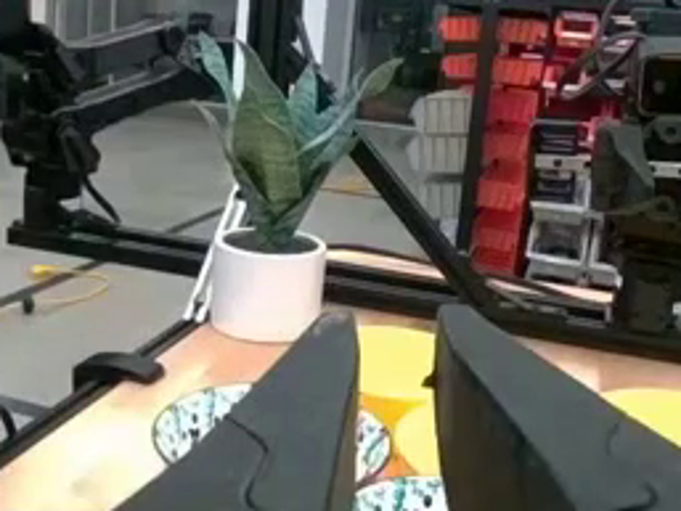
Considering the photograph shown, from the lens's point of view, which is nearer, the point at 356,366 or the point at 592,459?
the point at 592,459

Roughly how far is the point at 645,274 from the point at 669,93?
0.681 ft

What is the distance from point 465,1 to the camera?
298.0cm

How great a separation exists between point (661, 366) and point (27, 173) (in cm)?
64.3

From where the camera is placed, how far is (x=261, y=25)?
0.78 metres

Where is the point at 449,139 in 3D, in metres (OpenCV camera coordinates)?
(0.387, -0.424, 3.098)

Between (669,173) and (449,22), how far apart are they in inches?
102.98

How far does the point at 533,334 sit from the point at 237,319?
266 mm

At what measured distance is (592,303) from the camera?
32.74 inches

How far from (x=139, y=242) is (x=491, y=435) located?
85.1cm

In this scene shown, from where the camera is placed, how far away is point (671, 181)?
0.59 meters

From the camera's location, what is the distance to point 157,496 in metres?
0.06

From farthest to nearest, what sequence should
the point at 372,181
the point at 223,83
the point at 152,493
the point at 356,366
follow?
the point at 372,181, the point at 223,83, the point at 356,366, the point at 152,493

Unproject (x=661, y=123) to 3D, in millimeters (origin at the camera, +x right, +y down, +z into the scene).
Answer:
(217, -91, 589)

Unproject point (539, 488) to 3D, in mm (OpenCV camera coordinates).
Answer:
(16, 19, 71)

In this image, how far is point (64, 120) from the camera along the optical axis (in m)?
0.85

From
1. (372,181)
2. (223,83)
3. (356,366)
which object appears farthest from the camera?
(372,181)

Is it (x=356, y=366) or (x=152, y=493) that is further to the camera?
(x=356, y=366)

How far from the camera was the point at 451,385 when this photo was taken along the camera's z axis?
9.5 centimetres

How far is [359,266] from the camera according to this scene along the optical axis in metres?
0.89

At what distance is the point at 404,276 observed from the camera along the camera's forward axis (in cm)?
85.1

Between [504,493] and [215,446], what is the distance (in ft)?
0.09
